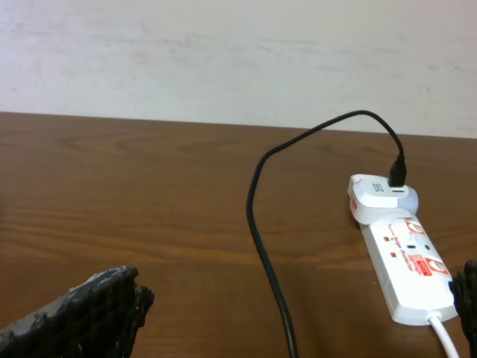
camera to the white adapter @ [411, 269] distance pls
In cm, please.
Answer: It's roughly 29.3 cm from the lens.
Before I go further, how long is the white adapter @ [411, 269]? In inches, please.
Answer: I'd guess 6.0 in.
